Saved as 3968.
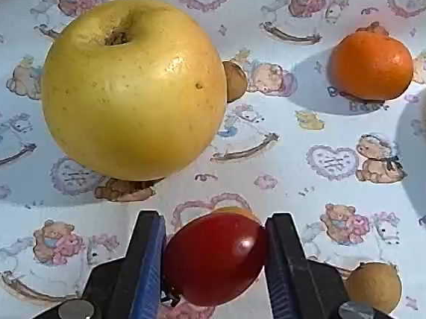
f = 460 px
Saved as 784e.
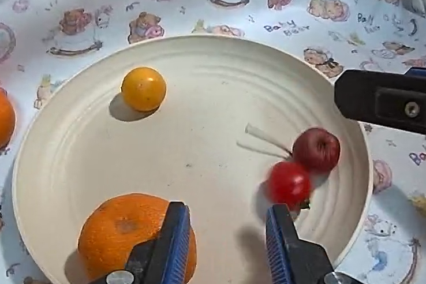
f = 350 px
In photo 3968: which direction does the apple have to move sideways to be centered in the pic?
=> right
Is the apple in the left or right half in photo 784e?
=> right
